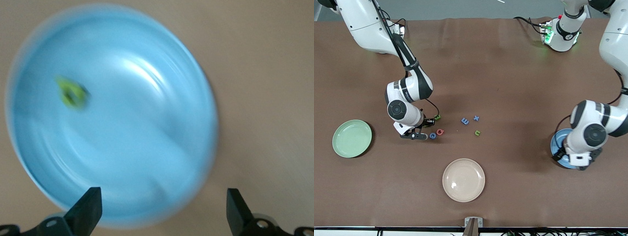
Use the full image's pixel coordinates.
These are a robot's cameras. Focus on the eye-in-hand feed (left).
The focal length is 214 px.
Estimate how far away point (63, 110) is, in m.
0.219
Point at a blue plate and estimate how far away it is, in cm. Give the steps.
Position in the image: (164, 150)
Edge pixels: (45, 24), (178, 210)
Apparent size = sqrt((178 - 45)^2 + (210 - 24)^2) = 229 px
Physical size: about 23.2 cm
Depth = focal length * physical size / apparent size = 214 * 23.2 / 229 = 21.7 cm
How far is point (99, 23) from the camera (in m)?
0.190
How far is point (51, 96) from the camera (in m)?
0.216
